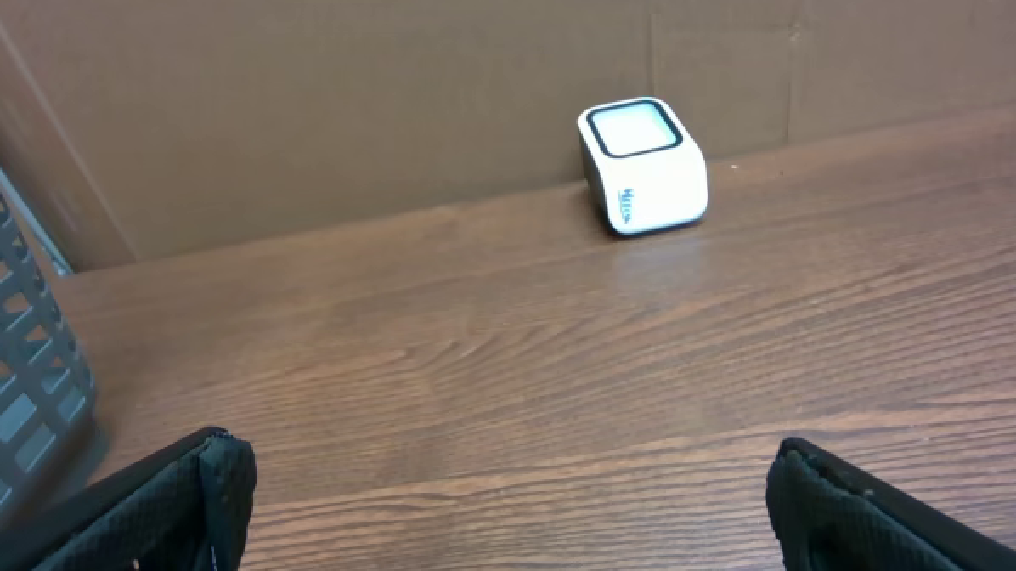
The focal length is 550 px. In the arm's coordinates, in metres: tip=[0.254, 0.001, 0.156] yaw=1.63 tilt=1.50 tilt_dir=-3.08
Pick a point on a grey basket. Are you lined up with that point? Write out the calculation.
Grey basket: pixel (21, 420)
Where the gripper would land if lowered straight down: below the picture
Offset right in the picture: about -0.280 m
Offset up in the picture: about 0.148 m
Picture right, in the arm's axes = (cos(yaw), sin(yaw)) = (cos(1.63), sin(1.63)) = (-0.059, 0.998)
Picture up, in the arm's axes = (-sin(yaw), cos(yaw)) = (-0.998, -0.059)
Move = offset right * picture right + offset up * picture up = -0.280 * (-0.059, 0.998) + 0.148 * (-0.998, -0.059) = (-0.131, -0.288) m
Target = tip + move = (0.254, 0.001) + (-0.131, -0.288) = (0.123, -0.287) m
Distance to move = sqrt((-0.131)^2 + (-0.288)^2) = 0.316 m
Lined up (within 0.02 m)? 0.316 >= 0.02, so no
